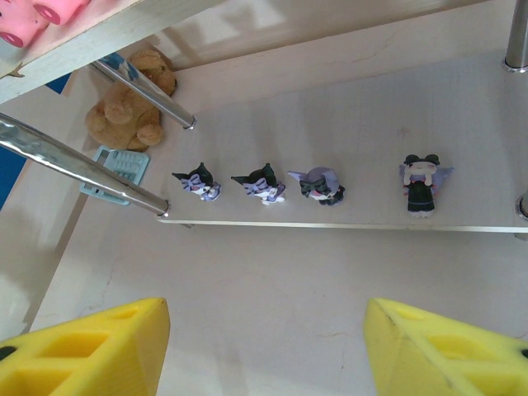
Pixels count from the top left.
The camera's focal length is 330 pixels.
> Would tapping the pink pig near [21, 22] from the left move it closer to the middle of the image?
yes
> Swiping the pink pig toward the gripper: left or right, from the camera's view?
right
